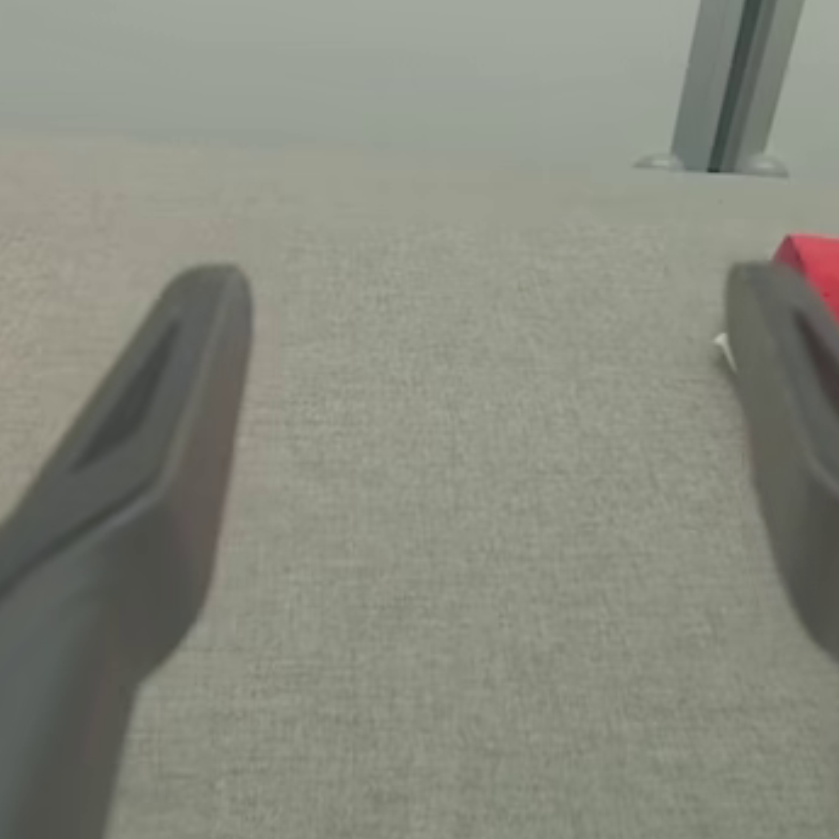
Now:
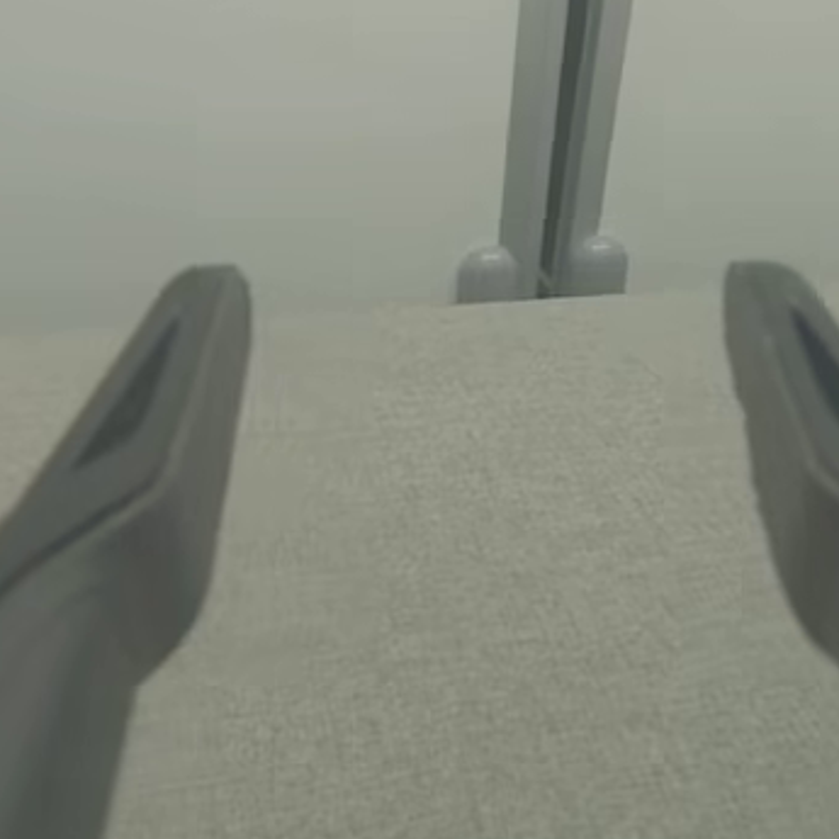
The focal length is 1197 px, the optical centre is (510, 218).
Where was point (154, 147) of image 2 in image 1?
[375, 29]
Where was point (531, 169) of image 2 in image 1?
[709, 84]
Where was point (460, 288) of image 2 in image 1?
[636, 167]
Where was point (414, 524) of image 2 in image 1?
[603, 297]
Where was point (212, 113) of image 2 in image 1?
[429, 3]
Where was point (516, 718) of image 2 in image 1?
[679, 427]
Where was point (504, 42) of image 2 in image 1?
out of view
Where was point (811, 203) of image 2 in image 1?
out of view
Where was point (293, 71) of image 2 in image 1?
out of view
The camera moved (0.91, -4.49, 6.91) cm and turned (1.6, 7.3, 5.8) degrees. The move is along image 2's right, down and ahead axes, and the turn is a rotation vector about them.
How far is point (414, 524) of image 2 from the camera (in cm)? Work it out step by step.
In image 1: (603, 297)
Lens distortion: small
Without the rotation = (603, 297) rotated by (-1.6, -7.3, -5.8) degrees = (460, 328)
Shift in y = 328 - 524 = -196 px
Pixels from centre = 328 - 218 = 110 px
Depth = (focal length * move down - pixels from centre * move ahead) / shift = (1197 * (-4.49) - 110 * 6.91) / (-196) = (-5374.53 - 760.1) / (-196) = -6134.63 / (-196) = 31.3 cm
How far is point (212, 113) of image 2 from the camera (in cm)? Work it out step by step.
In image 1: (429, 3)
Lens distortion: small
Without the rotation = (429, 3) rotated by (-1.6, -7.3, -5.8) degrees = (254, 51)
Shift in y = 51 - 113 = -62 px
Pixels from centre = 51 - 218 = -167 px
Depth = (focal length * move down - pixels from centre * move ahead) / shift = (1197 * (-4.49) - (-167) * 6.91) / (-62) = (-5374.53 - (-1153.97)) / (-62) = -4220.56 / (-62) = 68.1 cm
